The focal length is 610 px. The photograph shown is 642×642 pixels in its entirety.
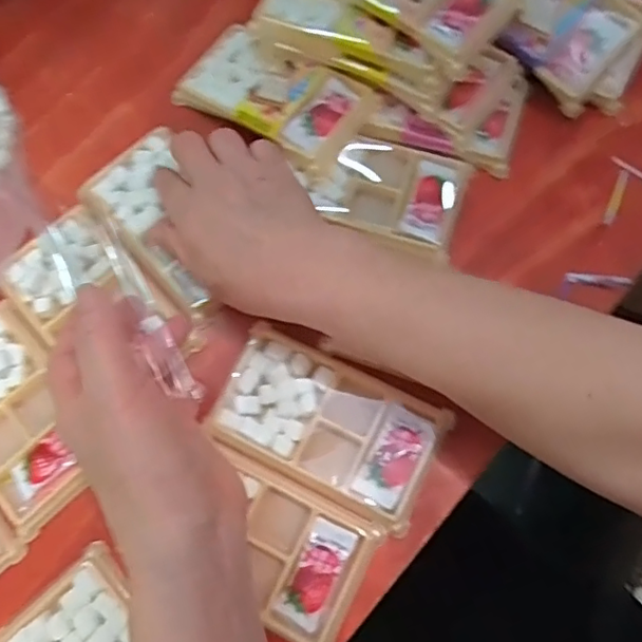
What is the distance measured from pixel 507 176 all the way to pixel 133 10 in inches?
12.76

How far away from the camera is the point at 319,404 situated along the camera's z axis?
1.232 ft

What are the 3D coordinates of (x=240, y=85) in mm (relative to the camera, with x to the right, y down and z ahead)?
(-57, -167, 433)

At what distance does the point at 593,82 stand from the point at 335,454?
1.004 feet

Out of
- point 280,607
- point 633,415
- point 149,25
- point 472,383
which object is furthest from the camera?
point 149,25

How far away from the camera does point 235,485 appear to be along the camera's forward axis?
28.6 cm

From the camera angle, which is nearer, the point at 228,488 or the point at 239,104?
the point at 228,488

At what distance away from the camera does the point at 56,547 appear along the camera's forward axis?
1.231ft

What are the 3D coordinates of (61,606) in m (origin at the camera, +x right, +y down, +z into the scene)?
(-0.149, 0.164, 0.351)

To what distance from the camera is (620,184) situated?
0.422 meters

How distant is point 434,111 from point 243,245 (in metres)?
0.172

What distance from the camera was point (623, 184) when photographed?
0.422 meters

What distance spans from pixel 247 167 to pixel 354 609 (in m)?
0.266

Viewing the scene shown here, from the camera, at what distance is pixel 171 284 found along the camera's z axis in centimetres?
40.3

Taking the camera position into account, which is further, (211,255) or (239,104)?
(239,104)

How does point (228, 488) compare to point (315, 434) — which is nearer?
point (228, 488)

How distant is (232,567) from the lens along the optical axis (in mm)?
262

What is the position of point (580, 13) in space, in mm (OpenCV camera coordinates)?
(174, -207, 411)

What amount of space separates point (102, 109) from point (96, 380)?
0.958 feet

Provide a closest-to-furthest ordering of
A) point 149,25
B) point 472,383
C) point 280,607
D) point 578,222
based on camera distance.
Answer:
point 472,383, point 280,607, point 578,222, point 149,25

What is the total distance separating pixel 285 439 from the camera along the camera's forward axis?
1.210 feet

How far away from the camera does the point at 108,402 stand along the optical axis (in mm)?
253
